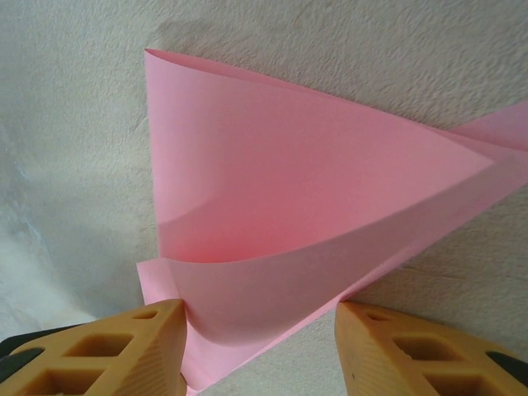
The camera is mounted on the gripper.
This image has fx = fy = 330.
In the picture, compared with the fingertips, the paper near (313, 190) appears higher.
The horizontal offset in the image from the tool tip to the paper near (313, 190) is 0.01 metres right.
